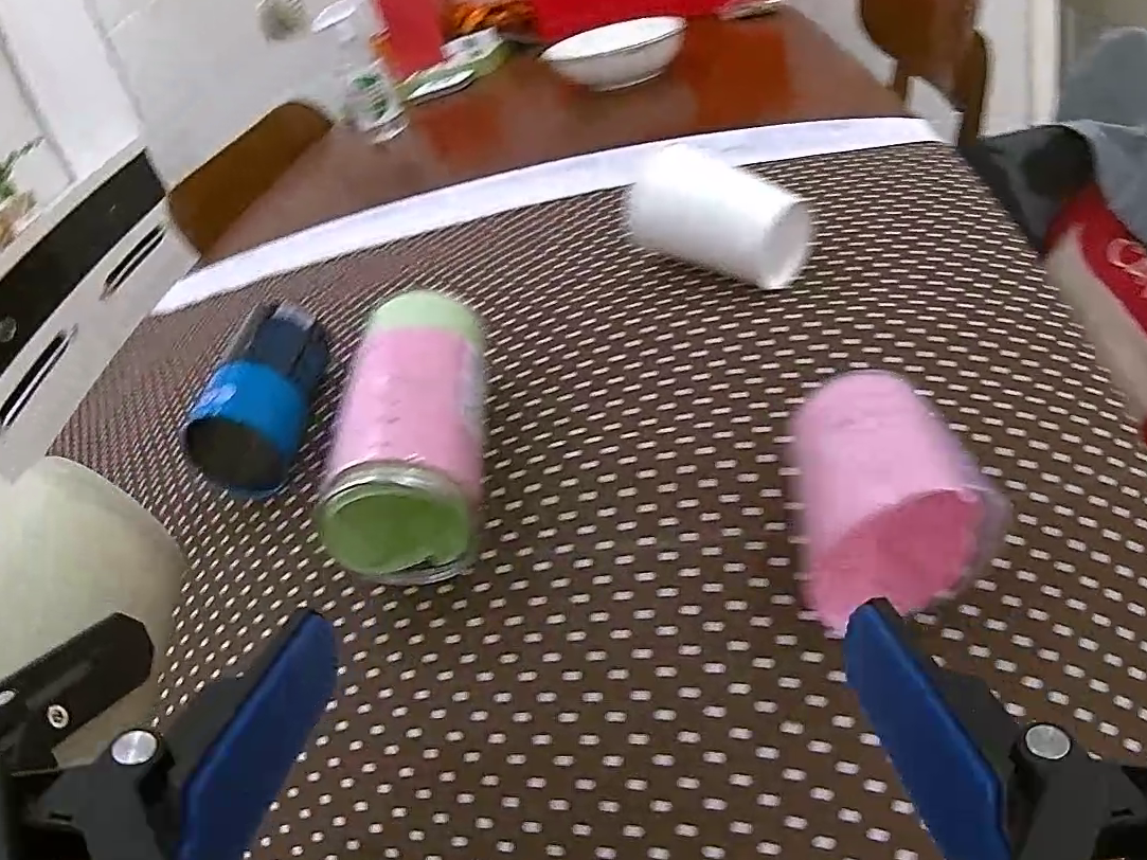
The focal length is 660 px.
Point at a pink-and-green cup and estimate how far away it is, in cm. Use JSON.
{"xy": [407, 452], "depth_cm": 23.9}
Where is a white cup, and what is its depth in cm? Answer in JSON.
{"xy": [719, 219], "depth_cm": 32.9}
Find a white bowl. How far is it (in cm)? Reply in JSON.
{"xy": [613, 55], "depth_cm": 64.8}
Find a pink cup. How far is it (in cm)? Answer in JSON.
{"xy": [889, 505], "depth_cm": 17.0}
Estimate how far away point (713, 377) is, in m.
0.32
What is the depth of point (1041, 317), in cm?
27.7
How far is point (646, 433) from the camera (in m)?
0.30
